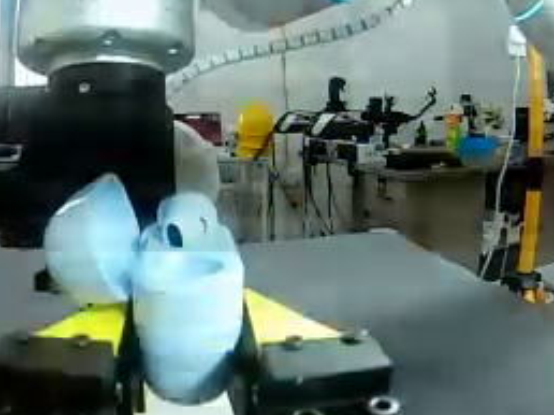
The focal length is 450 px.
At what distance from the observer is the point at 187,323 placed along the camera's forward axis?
9.7cm

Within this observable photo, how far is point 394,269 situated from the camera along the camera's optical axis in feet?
1.91

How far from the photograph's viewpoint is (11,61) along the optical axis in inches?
95.70

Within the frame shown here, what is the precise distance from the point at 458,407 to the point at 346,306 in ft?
0.67

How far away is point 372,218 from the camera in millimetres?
1879

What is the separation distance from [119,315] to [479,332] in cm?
38.4

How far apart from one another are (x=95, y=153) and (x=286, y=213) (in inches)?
97.01

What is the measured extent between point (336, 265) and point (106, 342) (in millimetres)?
539

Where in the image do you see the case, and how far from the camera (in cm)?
(170, 291), 9.6 cm

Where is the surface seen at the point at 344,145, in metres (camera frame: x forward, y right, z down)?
(2.019, 0.308, -0.272)

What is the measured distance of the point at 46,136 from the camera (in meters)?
0.18

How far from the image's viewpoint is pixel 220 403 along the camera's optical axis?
29.6cm

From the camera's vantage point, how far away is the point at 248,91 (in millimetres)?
2726

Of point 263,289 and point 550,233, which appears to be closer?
point 263,289

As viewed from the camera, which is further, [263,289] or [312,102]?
[312,102]

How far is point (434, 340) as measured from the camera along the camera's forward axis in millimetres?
386

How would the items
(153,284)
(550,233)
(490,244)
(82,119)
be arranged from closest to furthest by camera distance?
(153,284) < (82,119) < (490,244) < (550,233)

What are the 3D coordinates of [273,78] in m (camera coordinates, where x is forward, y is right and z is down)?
(2.737, -0.010, -0.795)
